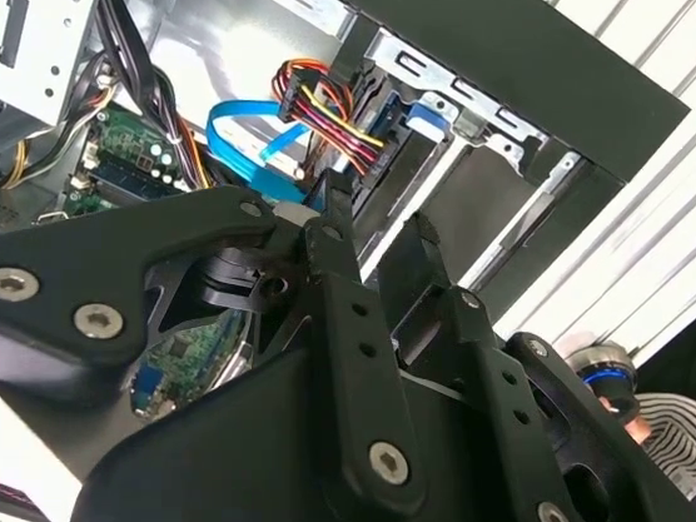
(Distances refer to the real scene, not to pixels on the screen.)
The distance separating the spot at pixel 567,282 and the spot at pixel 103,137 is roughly 401 mm.
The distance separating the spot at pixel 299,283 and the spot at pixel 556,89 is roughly 135 mm.
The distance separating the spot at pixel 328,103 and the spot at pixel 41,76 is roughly 132 mm.
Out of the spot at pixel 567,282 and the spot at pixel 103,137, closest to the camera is the spot at pixel 103,137.
